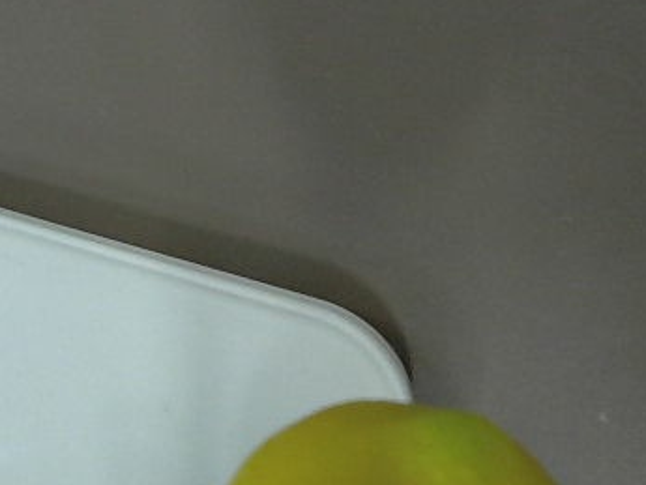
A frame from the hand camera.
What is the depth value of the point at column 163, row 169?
Roughly 27.0 centimetres.

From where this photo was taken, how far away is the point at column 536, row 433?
Approximately 26.5 centimetres.

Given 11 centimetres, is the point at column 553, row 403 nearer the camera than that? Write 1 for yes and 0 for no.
0

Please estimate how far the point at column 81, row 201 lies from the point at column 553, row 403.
Approximately 16.1 centimetres.

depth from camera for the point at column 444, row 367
Looks like 26.6 centimetres.

